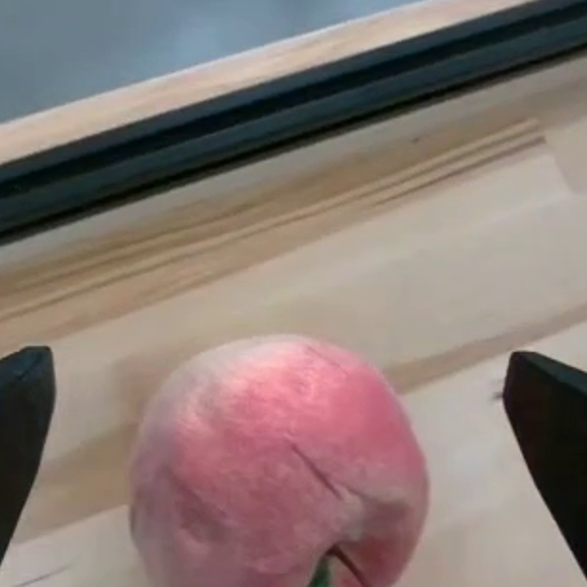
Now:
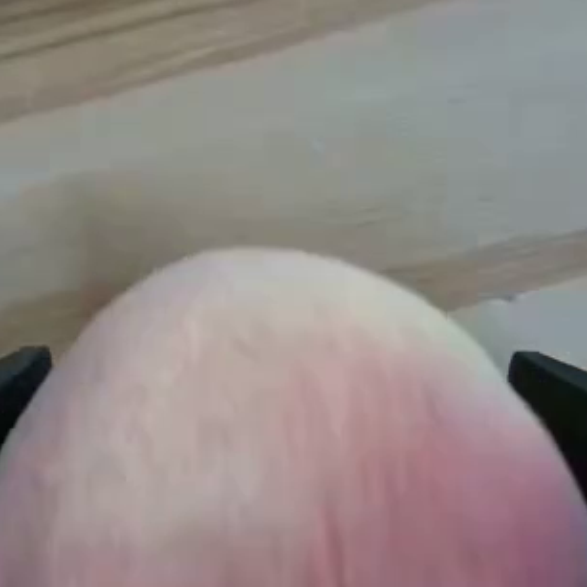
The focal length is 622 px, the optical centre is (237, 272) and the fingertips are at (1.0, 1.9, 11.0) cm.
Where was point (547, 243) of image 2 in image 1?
[399, 369]
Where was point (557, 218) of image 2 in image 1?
[403, 354]
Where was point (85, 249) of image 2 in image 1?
[129, 401]
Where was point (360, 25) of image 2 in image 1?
[274, 258]
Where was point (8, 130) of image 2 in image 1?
[80, 336]
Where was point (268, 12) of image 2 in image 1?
[223, 254]
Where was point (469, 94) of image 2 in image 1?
[341, 290]
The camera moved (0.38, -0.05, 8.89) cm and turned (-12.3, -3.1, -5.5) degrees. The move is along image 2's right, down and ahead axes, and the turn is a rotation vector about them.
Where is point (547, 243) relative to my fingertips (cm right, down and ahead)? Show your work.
Match in image 1: (399, 369)
Lens distortion: small
Corrected for the turn = (399, 369) rotated by (12.3, 3.1, 5.5) degrees = (429, 252)
Shift in x = 429 - 547 = -118 px
Pixels from centre = 429 - 237 = 192 px
Depth = (focal length × move right - pixels from centre × move ahead) / shift = (622 × 0.38 - 192 × 8.89) / (-118) = (236.36 - 1706.88) / (-118) = -1470.52 / (-118) = 12.5 cm
Right of the camera = (x - centre x) × depth / focal length = (547 - 237) × 12.5 / 622 = 6.2 cm
Down from the camera = (y - centre y) × depth / focal length = (243 - 272) × 12.5 / 622 = -0.6 cm
Offset = (right, down, depth) - fingertips = (6.2, -0.6, 12.5) - (1.0, 1.9, 11.0) = (5.2, -2.5, 1.5) cm
Between the fingers? no
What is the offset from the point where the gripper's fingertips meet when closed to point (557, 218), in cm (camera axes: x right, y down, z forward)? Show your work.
Match in image 1: (403, 354)
Lens distortion: small
Corrected for the turn = (403, 354) rotated by (12.3, 3.1, 5.5) degrees = (436, 238)
Shift in x = 436 - 557 = -121 px
Pixels from centre = 436 - 237 = 199 px
Depth = (focal length × move right - pixels from centre × move ahead) / shift = (622 × 0.38 - 199 × 8.89) / (-121) = (236.36 - 1769.11) / (-121) = -1532.75 / (-121) = 12.7 cm
Right of the camera = (x - centre x) × depth / focal length = (557 - 237) × 12.7 / 622 = 6.5 cm
Down from the camera = (y - centre y) × depth / focal length = (218 - 272) × 12.7 / 622 = -1.1 cm
Offset = (right, down, depth) - fingertips = (6.5, -1.1, 12.7) - (1.0, 1.9, 11.0) = (5.5, -3.0, 1.7) cm
Between the fingers? no
